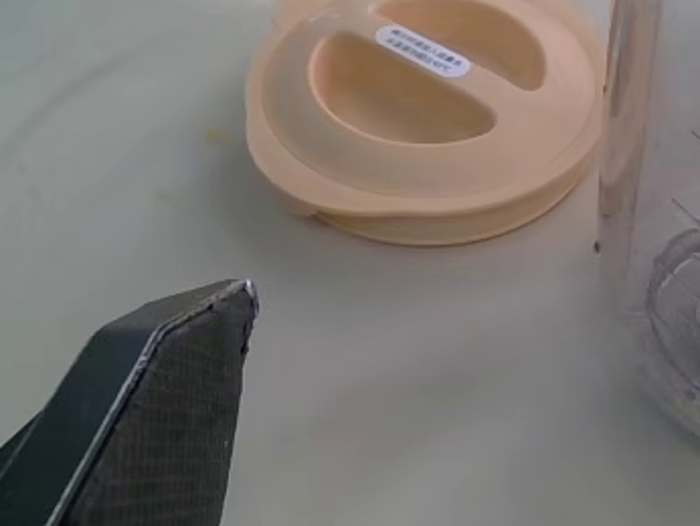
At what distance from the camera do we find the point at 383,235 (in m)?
0.251

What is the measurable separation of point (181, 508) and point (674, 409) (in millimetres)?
163

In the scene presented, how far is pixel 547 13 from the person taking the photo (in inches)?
11.60

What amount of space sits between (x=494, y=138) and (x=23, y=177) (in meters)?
0.166

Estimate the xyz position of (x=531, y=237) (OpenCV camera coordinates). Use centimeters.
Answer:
(5.8, -0.8, 24.6)

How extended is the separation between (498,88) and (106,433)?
223mm

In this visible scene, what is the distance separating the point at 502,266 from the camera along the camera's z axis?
24.1 centimetres

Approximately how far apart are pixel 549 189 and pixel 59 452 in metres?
0.211

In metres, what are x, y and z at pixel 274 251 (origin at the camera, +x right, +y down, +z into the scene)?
(-0.023, -0.003, 0.254)

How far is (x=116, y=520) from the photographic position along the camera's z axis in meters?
0.065

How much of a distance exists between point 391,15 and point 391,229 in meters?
0.095

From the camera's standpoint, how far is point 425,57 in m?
0.275

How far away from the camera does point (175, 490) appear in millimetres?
76

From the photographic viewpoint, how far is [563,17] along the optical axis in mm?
294

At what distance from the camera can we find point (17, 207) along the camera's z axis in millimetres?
285

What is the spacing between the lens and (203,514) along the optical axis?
3.24 inches

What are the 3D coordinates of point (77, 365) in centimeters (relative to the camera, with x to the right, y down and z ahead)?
(-2.4, 0.9, 7.5)
